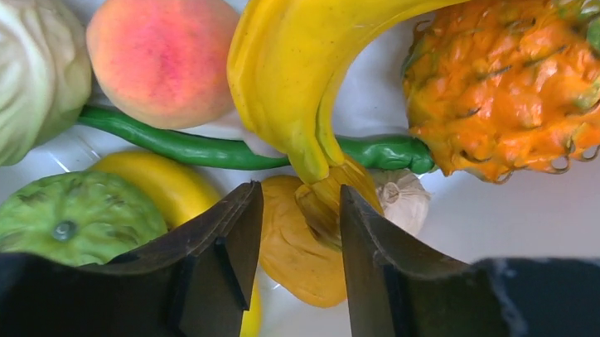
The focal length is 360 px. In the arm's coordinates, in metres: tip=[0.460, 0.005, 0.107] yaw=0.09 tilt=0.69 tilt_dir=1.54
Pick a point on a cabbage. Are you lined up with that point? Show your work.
Cabbage: at (21, 55)
Where the gripper would land if it went straight down: (299, 188)
Offset right in the picture: about -0.110 m
Offset up in the picture: about 0.054 m
Picture right, in the arm's axes = (cos(yaw), sin(yaw)) = (cos(0.09), sin(0.09)) = (0.996, 0.090)
Picture up, in the arm's axes = (-sin(yaw), cos(yaw)) = (-0.090, 0.996)
Move = offset right * picture right + offset up * picture up = -0.110 * (0.996, 0.090) + 0.054 * (-0.090, 0.996) = (-0.114, 0.044) m
New position = tip + move = (0.460, 0.005) + (-0.114, 0.044) = (0.346, 0.049) m
Distance to move = sqrt((-0.114)^2 + 0.044^2) = 0.122 m
Lined up (within 0.02 m)? 0.122 >= 0.02, so no
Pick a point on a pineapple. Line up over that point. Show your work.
Pineapple: at (531, 80)
Where the gripper would land if it went straight down: (299, 188)
Offset right in the picture: about 0.092 m
Offset up in the picture: about 0.045 m
Picture right, in the arm's axes = (cos(yaw), sin(yaw)) = (cos(0.09), sin(0.09)) = (0.996, 0.090)
Picture up, in the arm's axes = (-sin(yaw), cos(yaw)) = (-0.090, 0.996)
Move = offset right * picture right + offset up * picture up = 0.092 * (0.996, 0.090) + 0.045 * (-0.090, 0.996) = (0.088, 0.053) m
New position = tip + move = (0.460, 0.005) + (0.088, 0.053) = (0.548, 0.058) m
Distance to move = sqrt(0.088^2 + 0.053^2) = 0.103 m
Lined up to begin with (within 0.02 m)? 0.103 >= 0.02, so no
